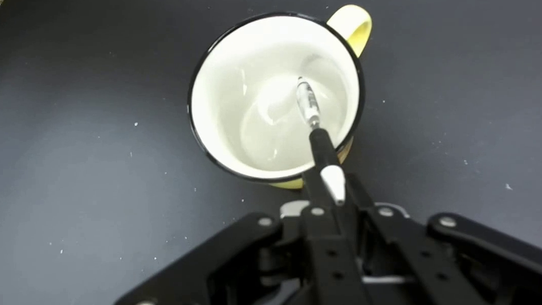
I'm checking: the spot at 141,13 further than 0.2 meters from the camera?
yes
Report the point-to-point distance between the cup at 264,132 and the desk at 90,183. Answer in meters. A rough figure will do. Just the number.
0.17
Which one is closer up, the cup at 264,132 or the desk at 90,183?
cup
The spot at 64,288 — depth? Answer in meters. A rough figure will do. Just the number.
0.30
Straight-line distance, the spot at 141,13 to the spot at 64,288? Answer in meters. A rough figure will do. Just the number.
0.24
